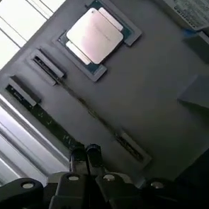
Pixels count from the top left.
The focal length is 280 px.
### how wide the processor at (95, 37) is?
44 millimeters

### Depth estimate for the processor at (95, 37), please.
255 millimeters

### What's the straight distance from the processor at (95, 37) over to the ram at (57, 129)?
93 millimeters

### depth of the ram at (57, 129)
263 millimeters

